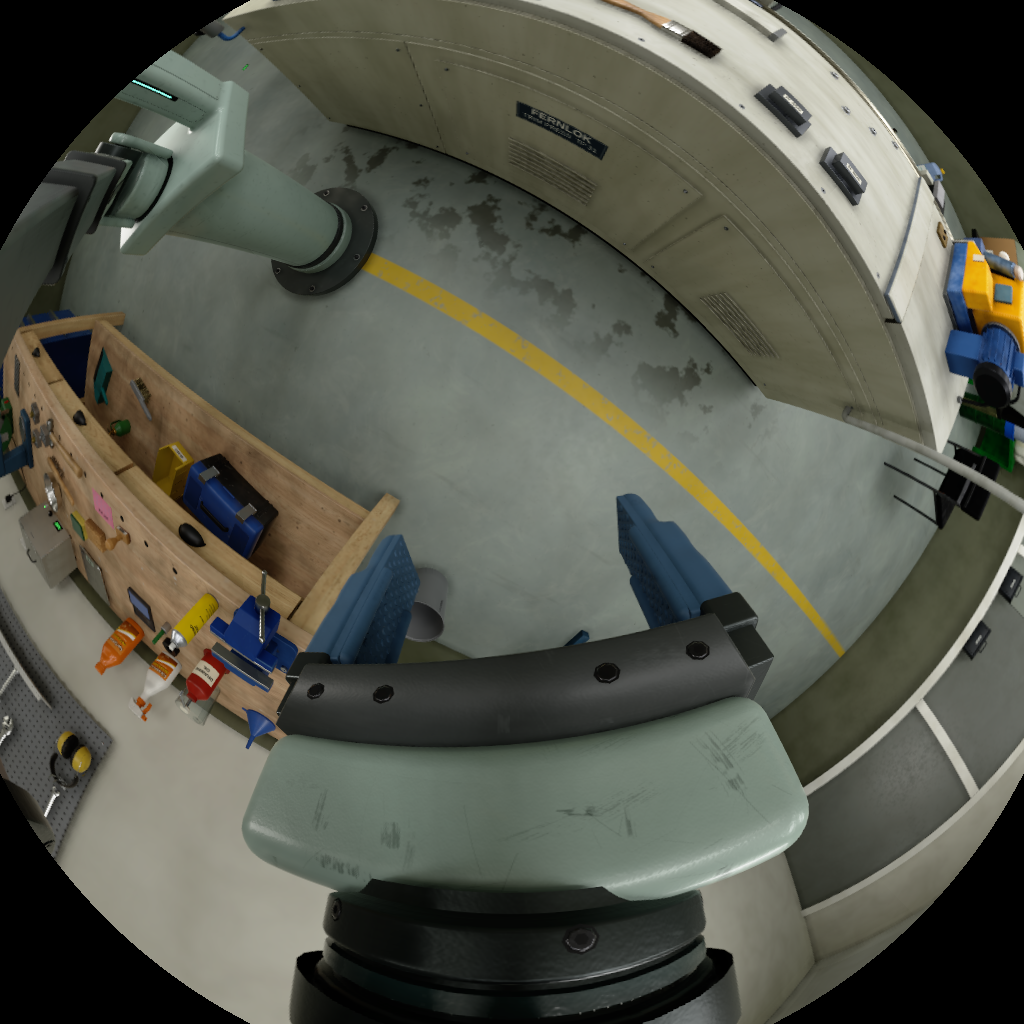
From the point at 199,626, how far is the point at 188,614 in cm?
3.5

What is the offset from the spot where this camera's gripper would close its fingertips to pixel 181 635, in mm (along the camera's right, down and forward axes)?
(-660, 233, 282)

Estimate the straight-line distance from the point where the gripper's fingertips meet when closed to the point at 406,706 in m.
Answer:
0.10

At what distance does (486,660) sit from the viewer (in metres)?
0.06

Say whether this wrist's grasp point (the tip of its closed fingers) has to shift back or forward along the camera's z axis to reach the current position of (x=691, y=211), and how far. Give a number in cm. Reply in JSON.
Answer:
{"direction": "forward", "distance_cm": 34.5}

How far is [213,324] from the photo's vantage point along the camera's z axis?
1022 mm

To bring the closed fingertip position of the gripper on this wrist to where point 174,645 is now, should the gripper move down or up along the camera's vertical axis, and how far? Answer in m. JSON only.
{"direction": "down", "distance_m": 0.253}

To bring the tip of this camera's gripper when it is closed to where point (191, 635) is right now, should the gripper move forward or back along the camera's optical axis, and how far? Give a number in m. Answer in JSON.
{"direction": "forward", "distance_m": 0.308}

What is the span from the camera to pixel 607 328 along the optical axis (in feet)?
3.69

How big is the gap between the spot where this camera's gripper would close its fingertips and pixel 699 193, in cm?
81.4

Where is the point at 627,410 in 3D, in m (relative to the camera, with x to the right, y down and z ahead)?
(0.449, -0.395, 1.258)

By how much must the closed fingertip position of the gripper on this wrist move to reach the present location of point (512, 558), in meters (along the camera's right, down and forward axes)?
(0.002, 0.194, 1.387)

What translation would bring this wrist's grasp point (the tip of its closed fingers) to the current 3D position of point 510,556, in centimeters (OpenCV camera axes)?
(-0.7, 18.5, 138.3)

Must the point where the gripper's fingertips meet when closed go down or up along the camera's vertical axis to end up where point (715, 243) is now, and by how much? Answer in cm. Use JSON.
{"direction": "up", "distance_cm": 65.2}

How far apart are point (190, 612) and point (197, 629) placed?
3.9cm

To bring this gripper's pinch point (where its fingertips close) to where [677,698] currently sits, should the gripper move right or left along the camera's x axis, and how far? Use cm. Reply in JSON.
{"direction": "right", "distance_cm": 2.7}

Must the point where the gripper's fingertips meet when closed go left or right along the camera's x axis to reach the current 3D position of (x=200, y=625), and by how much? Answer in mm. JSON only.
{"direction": "left", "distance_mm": 657}

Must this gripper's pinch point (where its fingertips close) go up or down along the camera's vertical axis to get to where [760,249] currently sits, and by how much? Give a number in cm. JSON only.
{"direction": "up", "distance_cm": 57.7}

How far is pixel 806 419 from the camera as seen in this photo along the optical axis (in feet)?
4.04

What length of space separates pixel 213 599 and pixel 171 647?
0.16 metres
